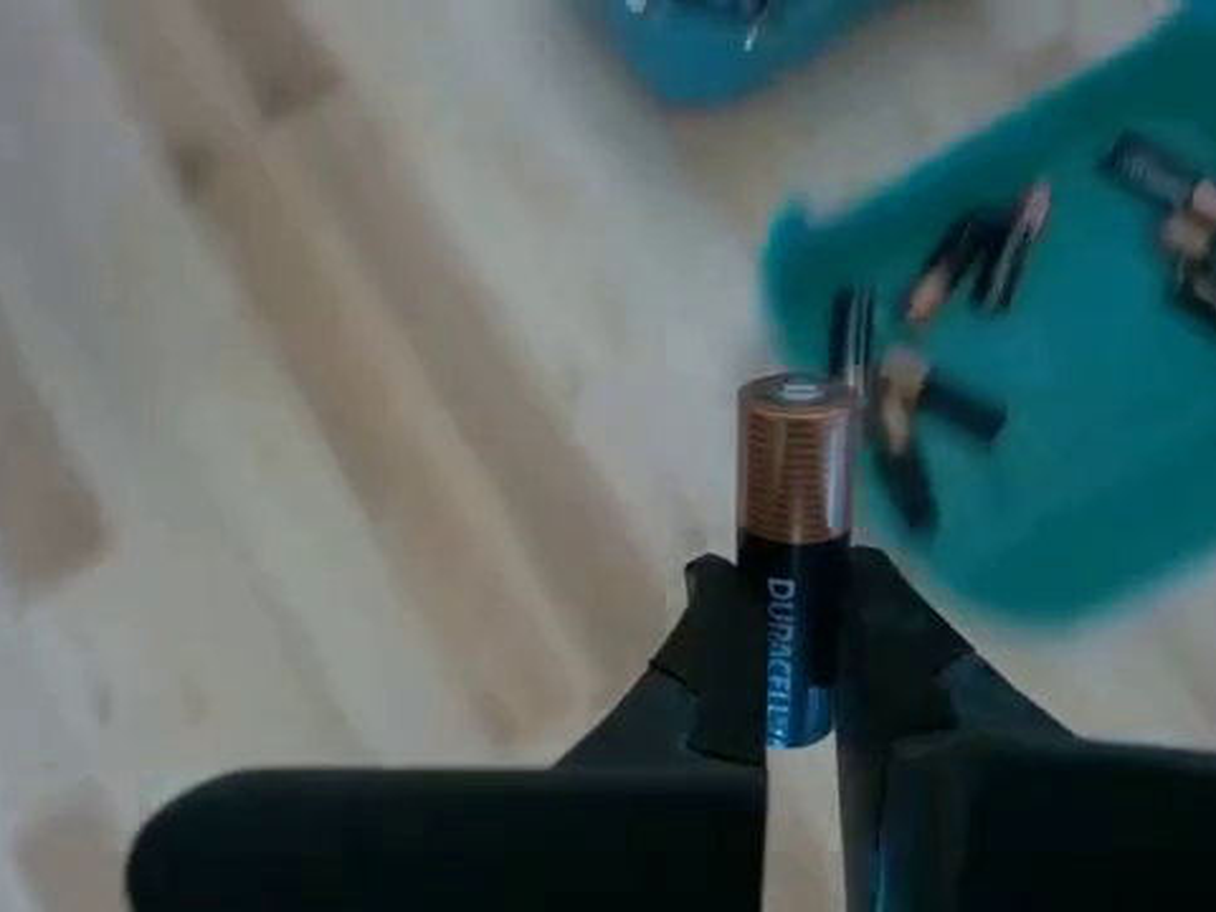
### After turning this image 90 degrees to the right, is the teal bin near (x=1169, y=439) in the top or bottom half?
bottom

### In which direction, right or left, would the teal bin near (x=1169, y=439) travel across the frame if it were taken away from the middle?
right

